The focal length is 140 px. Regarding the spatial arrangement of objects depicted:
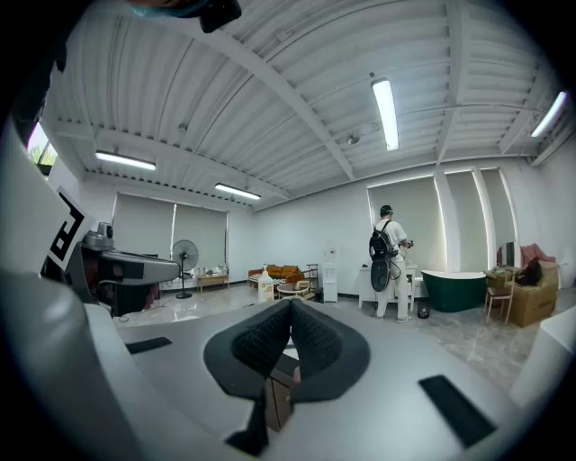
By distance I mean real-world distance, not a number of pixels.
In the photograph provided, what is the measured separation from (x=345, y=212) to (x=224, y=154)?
303.6 cm

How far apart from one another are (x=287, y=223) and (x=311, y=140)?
2.68m

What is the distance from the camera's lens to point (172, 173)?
256.5 cm

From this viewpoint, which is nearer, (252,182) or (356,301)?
(356,301)

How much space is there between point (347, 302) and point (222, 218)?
15.545 ft

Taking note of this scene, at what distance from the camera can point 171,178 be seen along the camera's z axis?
2776 mm

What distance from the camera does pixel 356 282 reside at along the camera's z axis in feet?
9.71

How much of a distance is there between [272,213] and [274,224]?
1.446 feet

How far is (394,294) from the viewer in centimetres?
201.1

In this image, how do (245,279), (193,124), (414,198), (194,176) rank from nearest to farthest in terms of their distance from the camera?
1. (193,124)
2. (414,198)
3. (194,176)
4. (245,279)

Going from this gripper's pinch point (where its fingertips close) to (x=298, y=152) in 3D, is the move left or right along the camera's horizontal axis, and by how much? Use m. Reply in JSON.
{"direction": "right", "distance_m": 0.152}

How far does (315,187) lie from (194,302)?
170.91 inches

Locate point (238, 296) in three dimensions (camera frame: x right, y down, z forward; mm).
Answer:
(-1430, 1735, 3365)

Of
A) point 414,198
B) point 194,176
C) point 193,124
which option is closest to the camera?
point 193,124

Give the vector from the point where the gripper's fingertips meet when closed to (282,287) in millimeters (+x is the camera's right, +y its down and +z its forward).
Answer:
(-178, 1125, 2691)

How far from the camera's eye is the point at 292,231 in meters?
4.24

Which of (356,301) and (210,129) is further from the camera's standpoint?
(356,301)

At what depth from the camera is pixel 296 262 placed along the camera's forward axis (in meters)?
4.03

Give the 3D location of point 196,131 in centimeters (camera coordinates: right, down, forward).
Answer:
(-148.6, -160.8, 159.7)

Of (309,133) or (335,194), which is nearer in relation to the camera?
(309,133)

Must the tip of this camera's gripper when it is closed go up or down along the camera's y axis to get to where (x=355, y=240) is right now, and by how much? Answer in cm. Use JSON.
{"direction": "down", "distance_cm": 14.2}

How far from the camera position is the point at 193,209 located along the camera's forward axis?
12.990 feet

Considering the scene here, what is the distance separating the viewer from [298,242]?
406.4cm

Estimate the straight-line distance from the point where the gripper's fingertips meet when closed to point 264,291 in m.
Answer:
0.85

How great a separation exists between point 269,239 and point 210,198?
2548 mm

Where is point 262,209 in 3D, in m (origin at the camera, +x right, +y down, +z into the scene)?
(-1.078, -0.887, 5.055)

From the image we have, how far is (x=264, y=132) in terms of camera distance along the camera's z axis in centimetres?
187.7
